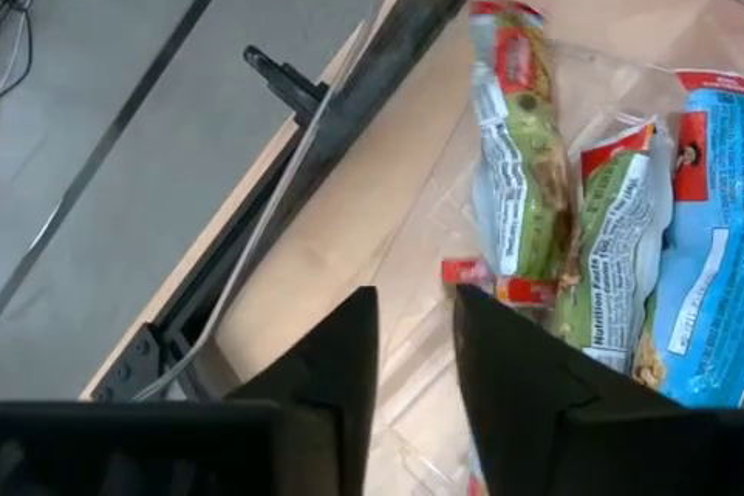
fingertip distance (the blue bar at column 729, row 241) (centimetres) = 12.1
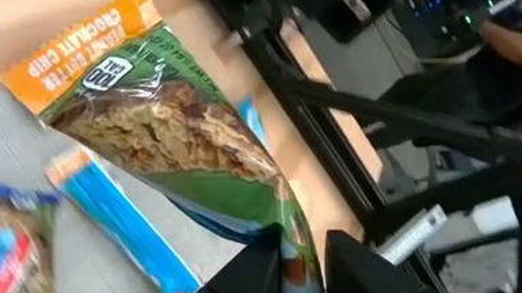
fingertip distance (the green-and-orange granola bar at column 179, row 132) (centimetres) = 4.3
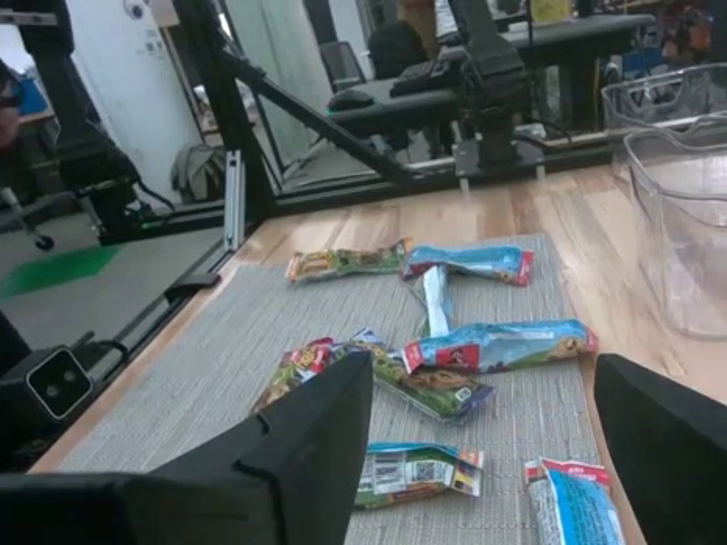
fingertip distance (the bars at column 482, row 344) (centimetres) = 22.9
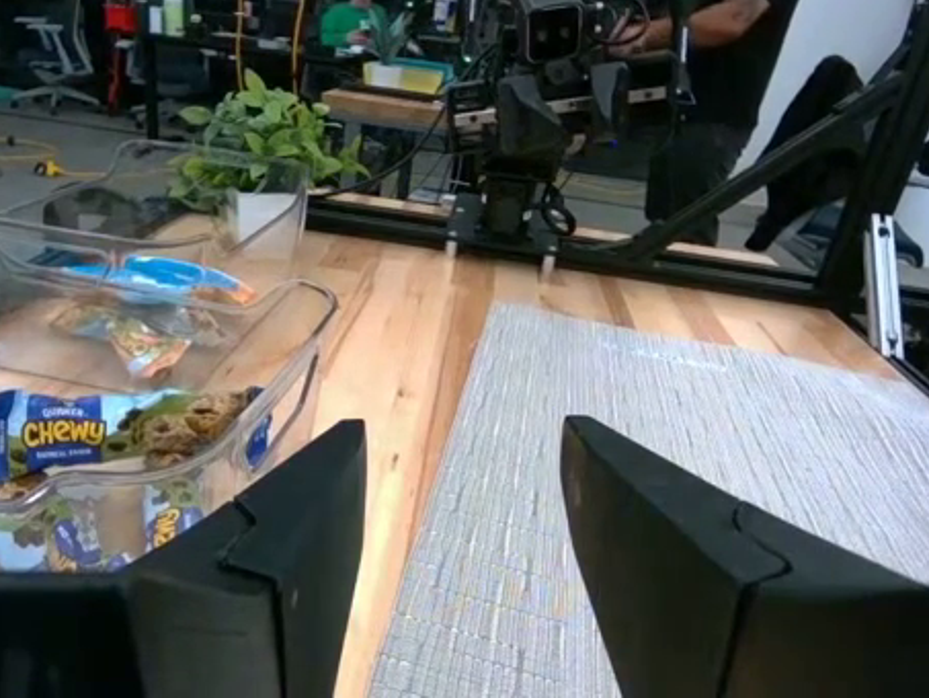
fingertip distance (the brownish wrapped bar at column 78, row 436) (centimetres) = 24.5
